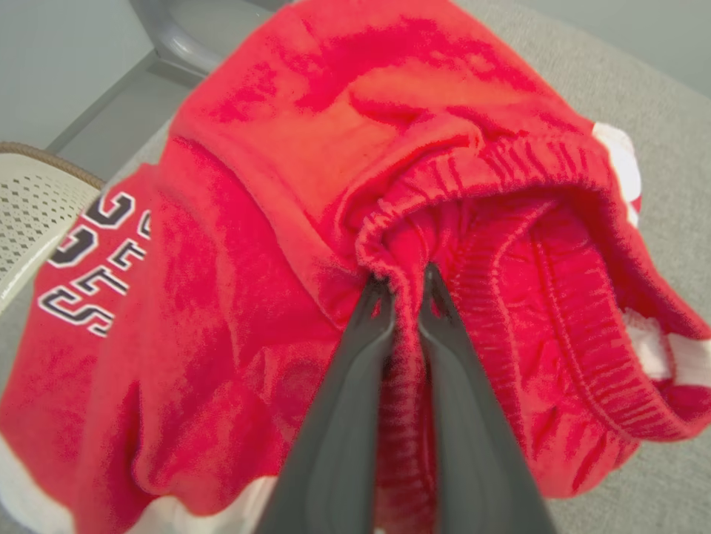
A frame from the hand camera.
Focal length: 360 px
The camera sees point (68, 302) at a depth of 14 cm.
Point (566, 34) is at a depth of 21 cm.
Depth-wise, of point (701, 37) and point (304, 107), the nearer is point (304, 107).
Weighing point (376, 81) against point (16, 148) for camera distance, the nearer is point (376, 81).
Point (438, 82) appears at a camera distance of 13 cm.
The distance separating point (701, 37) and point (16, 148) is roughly 82 cm.
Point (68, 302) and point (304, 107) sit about 11 cm from each other.
